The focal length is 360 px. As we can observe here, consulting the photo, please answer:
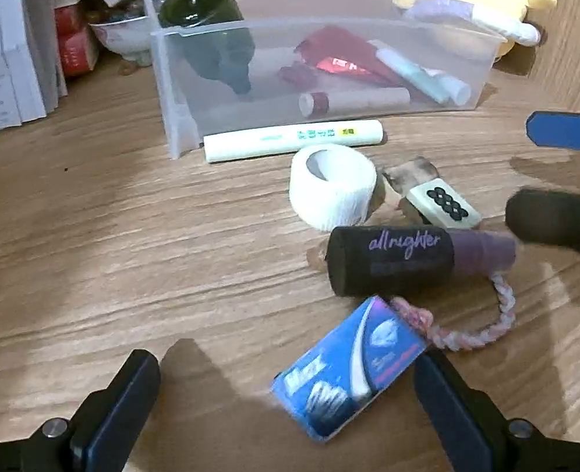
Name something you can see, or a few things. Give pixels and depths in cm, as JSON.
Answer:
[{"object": "red packet", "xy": [335, 56], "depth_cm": 19.0}, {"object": "dark green bottle", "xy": [218, 39], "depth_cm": 15.6}, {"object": "desk", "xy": [55, 289], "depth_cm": 13.7}]

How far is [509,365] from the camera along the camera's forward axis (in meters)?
0.122

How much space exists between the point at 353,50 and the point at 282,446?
20.3 cm

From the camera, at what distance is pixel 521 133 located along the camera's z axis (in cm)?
25.6

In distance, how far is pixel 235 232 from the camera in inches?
6.45

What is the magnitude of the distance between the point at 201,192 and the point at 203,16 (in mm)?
92

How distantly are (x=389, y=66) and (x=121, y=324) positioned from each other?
0.693 ft

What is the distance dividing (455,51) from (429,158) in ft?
0.290

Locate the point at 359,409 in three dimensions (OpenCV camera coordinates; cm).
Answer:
(2.2, 5.4, 10.1)

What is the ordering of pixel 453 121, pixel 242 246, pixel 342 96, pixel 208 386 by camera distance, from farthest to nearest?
pixel 453 121
pixel 342 96
pixel 242 246
pixel 208 386

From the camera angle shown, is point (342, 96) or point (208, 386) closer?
point (208, 386)

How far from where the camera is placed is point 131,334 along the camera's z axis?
0.415ft

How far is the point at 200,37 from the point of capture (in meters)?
0.150

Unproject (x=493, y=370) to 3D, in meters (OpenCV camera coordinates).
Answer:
(0.083, 0.054, 0.121)

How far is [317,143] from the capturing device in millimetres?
200

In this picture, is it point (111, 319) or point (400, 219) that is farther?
point (400, 219)

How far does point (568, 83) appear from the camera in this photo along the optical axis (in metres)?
0.311

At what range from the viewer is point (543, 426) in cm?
10.3
